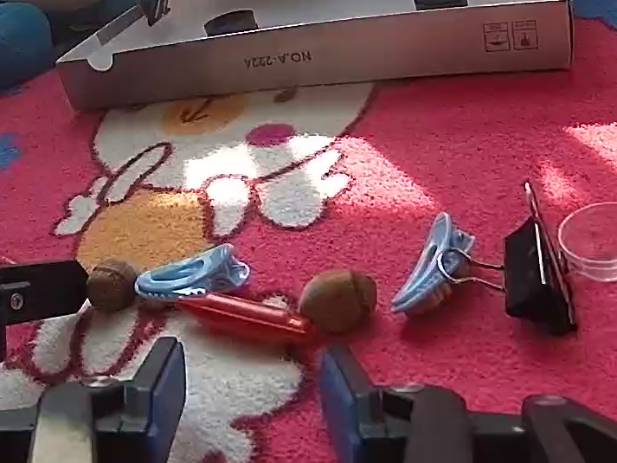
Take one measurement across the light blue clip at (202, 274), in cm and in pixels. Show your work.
Real size ≈ 3.6 cm
Endpoints: (140, 295), (241, 262)
Size in pixels = sqrt((241 - 140)^2 + (295 - 262)^2) = 106 px
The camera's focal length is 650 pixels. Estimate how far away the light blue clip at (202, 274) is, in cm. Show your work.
Depth = focal length * real size / size in pixels = 650 * 3.6 / 106 = 22.1 cm
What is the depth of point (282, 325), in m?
0.186
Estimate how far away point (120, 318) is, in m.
0.219
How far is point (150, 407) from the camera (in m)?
0.102
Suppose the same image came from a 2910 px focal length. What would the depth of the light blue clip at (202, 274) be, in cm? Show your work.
Depth = focal length * real size / size in pixels = 2910 * 3.6 / 106 = 98.8 cm
